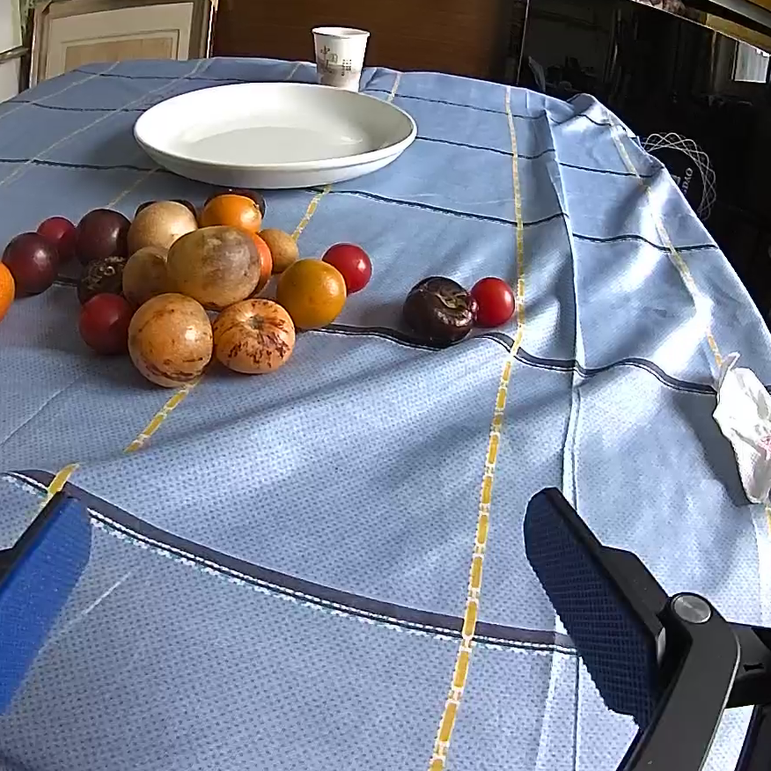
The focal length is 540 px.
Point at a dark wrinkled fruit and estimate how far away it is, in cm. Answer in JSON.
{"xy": [439, 311], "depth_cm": 28.2}
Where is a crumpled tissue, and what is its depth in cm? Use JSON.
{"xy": [767, 443], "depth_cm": 21.2}
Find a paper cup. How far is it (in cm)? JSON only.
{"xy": [340, 55], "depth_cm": 61.6}
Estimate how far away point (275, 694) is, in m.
0.142
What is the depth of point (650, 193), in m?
0.433
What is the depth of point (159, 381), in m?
0.248
